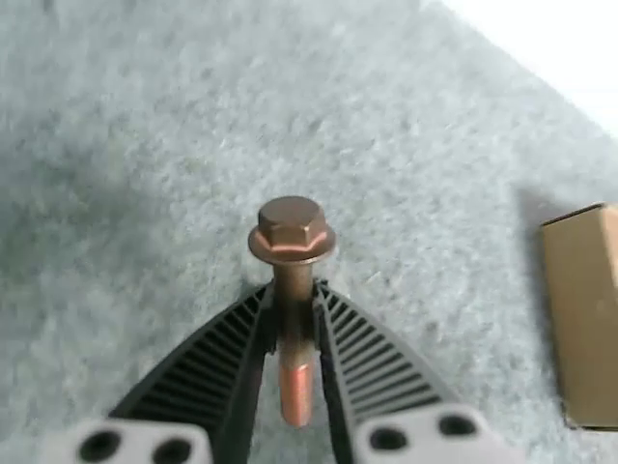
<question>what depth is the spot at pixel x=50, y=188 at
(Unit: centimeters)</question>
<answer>18 cm</answer>
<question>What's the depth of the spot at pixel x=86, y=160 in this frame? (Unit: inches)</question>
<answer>8 in</answer>
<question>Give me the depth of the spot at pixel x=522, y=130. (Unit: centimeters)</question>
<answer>38 cm</answer>
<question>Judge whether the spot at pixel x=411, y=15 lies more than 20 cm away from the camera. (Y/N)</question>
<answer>Y</answer>
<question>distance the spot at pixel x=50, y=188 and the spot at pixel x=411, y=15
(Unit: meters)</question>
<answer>0.30 m</answer>
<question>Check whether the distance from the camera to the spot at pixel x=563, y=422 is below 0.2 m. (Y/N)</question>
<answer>N</answer>
